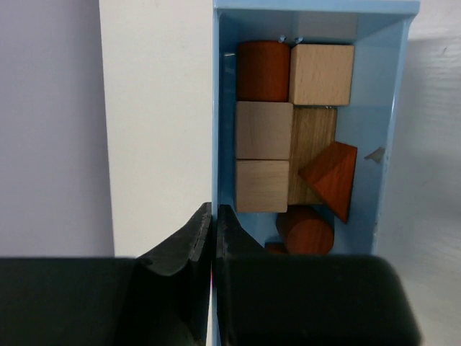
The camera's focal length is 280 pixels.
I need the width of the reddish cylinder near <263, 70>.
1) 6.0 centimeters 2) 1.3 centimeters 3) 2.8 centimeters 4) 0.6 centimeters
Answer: 3
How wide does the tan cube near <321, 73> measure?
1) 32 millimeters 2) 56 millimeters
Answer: 1
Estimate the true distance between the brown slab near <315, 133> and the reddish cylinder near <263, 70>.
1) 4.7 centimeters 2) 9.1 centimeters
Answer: 1
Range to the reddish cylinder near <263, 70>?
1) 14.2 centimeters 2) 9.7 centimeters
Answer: 1
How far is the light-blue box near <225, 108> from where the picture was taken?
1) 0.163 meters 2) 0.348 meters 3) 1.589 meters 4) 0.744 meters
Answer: 1
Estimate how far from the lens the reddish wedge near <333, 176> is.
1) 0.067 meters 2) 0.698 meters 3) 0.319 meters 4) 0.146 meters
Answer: 4
